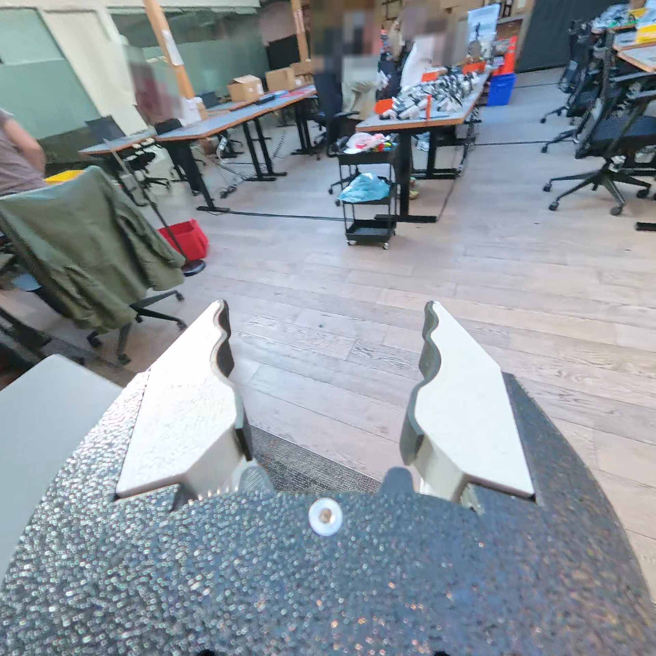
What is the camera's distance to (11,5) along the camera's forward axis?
4.103 meters

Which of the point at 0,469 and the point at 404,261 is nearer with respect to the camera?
the point at 0,469

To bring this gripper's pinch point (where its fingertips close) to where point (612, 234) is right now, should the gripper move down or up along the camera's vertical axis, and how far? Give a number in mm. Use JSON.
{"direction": "up", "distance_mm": 633}

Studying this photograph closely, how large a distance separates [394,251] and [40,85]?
677.6cm

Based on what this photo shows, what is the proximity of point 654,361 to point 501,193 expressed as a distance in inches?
78.85

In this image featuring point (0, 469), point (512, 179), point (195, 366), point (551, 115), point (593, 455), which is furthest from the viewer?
point (551, 115)

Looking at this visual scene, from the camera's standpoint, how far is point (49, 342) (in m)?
2.091

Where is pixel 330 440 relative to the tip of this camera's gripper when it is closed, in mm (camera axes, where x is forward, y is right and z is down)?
(1069, 10, 513)

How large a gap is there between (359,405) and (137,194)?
5.442 m

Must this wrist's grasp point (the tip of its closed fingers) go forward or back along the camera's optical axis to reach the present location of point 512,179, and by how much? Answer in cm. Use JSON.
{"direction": "forward", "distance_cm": 263.0}

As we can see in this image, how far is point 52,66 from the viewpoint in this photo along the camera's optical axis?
4653 millimetres

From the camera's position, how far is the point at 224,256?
2.612m

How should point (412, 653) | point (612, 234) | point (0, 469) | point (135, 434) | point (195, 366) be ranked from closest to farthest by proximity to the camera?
1. point (412, 653)
2. point (135, 434)
3. point (195, 366)
4. point (0, 469)
5. point (612, 234)

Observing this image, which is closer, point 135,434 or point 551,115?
point 135,434

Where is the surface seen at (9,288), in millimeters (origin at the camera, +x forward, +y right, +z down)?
(2914, -3377, -418)

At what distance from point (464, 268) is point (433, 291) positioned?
0.337 meters

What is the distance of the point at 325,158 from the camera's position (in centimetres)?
442.4

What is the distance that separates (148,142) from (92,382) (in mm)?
5117

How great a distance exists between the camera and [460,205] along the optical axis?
2.574m

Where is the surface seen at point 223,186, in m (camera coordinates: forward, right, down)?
(4.278, -1.622, -2.201)

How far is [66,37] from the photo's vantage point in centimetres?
461.5

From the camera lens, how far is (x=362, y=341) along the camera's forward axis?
62.73 inches

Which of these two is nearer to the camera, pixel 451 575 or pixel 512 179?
pixel 451 575

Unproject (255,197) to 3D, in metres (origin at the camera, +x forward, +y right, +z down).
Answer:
(3.676, -0.970, -1.746)

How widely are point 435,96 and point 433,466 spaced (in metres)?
3.229

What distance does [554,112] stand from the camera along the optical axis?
3834mm

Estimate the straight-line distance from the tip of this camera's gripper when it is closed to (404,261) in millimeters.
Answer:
2077
